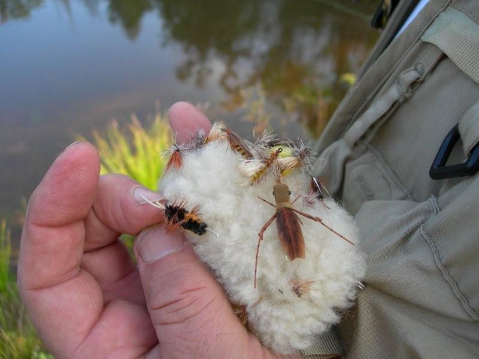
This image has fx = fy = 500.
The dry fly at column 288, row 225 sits 19.3 cm from the camera.
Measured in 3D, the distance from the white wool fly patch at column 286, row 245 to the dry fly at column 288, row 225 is 0.8 cm.
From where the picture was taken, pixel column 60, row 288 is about 21.7 cm away.
